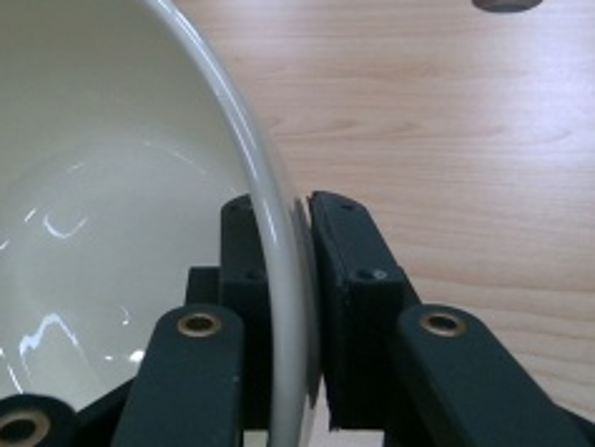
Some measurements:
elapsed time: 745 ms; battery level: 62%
1. Work out how far the point at x=1, y=219 is from the camera's viewpoint. (in cm) Roughly is fine. Don't use digits.
Seventeen centimetres.
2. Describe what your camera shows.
The dark jaws of your gripper are on either side of the rim of a glossy cream bowl, with a light wood-grain surface behind it.
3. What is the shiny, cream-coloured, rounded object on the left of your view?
It is a bowl.
4. Which one's nearer, point x=355, y=350 or point x=156, y=214?
Point x=355, y=350.
5. How far is the point at x=1, y=219 to point x=428, y=413 in cm? Roughly is fine. Don't use digits.
Fifteen centimetres.
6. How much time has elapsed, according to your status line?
745 ms
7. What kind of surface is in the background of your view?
It is a light surface with a wood-grain look.
